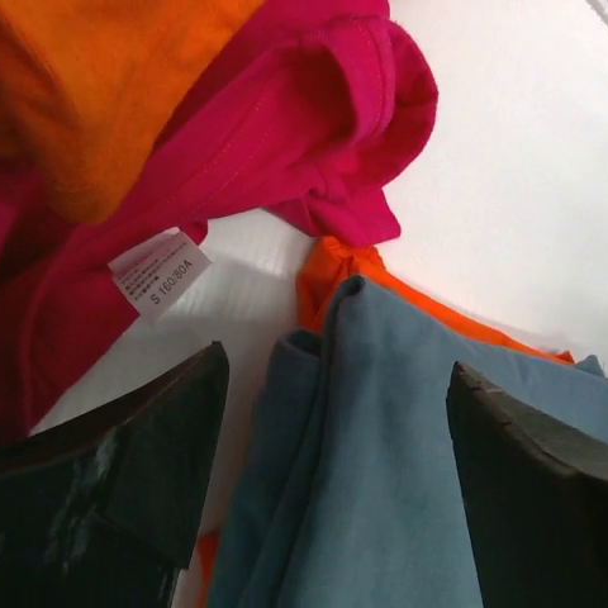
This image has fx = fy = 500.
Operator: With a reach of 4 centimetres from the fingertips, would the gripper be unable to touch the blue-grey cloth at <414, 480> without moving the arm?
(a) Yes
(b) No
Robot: (a) Yes
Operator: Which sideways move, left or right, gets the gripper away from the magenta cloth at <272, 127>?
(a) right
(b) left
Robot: (a) right
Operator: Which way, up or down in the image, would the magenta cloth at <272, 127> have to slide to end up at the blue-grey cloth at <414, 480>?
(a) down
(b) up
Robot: (a) down
